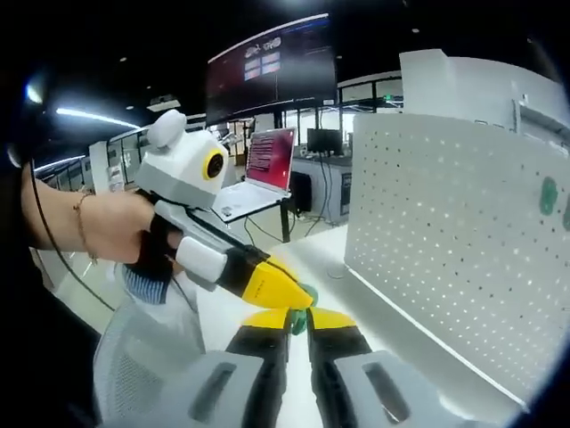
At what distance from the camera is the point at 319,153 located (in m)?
2.769

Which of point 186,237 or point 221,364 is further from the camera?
point 186,237

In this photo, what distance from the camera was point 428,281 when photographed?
0.256 meters

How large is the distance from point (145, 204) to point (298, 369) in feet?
1.019

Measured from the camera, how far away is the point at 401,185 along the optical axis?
282 mm

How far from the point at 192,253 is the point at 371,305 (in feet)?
1.235

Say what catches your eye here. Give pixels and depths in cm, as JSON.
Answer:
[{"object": "small green hook", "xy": [299, 321], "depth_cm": 12.4}]

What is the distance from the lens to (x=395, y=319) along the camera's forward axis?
1.016ft

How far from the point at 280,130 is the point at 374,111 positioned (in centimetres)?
368.0

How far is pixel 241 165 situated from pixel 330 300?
4.793 m

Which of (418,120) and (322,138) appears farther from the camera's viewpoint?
(322,138)

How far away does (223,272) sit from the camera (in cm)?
11.0

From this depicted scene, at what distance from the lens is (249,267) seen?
113 millimetres

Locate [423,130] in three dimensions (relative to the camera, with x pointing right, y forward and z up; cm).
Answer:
(19.1, 21.3, 13.3)

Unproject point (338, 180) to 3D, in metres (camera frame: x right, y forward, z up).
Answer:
(0.546, 2.367, 0.501)

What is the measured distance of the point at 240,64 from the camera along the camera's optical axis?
0.520m

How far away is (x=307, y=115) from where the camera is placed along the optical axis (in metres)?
4.937

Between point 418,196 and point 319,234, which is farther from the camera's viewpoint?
point 319,234
